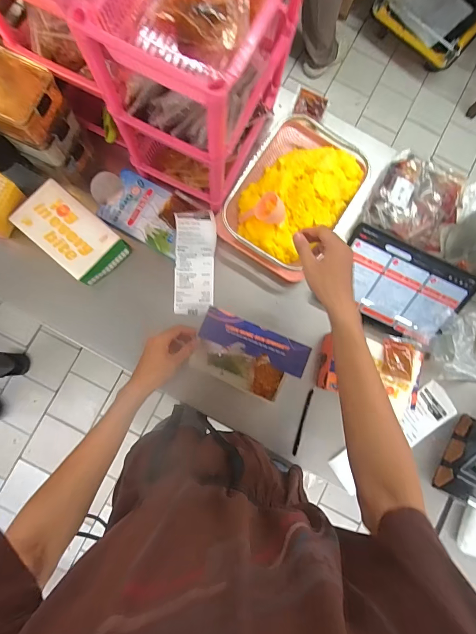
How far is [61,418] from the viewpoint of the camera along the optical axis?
1.43m

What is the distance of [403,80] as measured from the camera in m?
1.60

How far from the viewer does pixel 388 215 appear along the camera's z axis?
680mm

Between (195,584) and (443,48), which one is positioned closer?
(195,584)

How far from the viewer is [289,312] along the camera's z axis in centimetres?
71.0

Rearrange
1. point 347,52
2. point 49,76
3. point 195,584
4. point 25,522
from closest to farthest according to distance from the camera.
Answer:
point 195,584 → point 25,522 → point 49,76 → point 347,52

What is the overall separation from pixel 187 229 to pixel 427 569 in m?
0.58

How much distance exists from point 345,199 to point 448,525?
26.74 inches

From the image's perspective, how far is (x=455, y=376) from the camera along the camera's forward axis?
600mm

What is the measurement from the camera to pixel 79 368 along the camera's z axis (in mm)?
1410

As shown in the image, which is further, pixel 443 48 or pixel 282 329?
pixel 443 48

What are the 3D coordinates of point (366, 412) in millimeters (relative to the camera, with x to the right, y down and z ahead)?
(164, 122, 435)

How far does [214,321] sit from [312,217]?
0.981 feet

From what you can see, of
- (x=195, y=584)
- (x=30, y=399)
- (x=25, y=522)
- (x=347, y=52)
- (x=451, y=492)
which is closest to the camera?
(x=195, y=584)

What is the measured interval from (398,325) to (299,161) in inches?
14.90

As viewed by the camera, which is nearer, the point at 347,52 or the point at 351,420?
the point at 351,420

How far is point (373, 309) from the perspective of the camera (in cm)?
65.9

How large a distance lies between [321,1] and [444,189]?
1207 millimetres

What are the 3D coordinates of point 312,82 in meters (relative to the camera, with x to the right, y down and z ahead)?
(0.350, -1.096, 1.588)

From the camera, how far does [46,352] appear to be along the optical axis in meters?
1.39

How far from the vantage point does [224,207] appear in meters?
0.65

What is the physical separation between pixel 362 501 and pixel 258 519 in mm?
137

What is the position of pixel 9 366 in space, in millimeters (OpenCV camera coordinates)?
(-906, 199, 1349)
